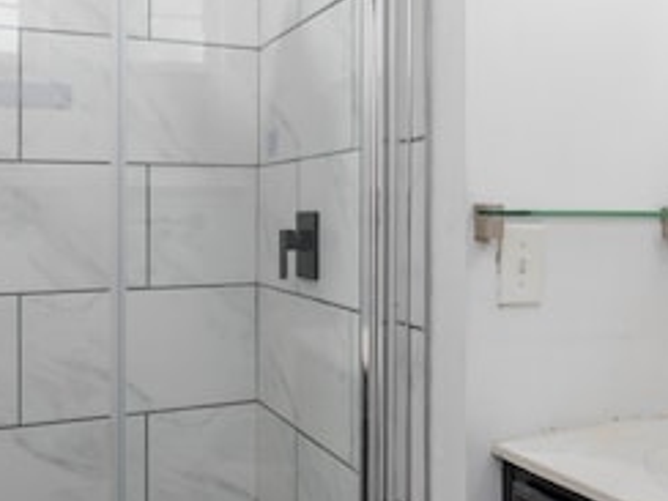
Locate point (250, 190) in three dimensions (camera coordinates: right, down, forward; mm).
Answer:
(-143, -105, 1284)

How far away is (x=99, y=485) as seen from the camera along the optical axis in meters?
1.30

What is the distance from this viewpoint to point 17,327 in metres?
1.30

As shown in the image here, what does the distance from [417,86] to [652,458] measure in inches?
26.1

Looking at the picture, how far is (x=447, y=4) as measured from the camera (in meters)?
1.16

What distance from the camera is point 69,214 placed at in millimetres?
1267

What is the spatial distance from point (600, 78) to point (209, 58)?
652 millimetres

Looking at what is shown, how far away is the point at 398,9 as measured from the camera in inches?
48.6

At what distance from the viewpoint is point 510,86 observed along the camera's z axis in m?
1.17

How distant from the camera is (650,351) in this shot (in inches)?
50.9

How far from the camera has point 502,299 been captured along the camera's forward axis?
118 centimetres

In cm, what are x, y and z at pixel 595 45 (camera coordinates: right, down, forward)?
(43, -34, 123)

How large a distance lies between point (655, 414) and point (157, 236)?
2.94 ft

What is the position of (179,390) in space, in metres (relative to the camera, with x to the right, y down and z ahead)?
(-0.26, 0.23, 1.28)

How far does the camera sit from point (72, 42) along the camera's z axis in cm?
125

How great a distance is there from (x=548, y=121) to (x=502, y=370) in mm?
402

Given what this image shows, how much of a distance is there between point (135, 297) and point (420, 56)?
61cm

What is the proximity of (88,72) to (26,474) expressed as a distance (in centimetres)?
71
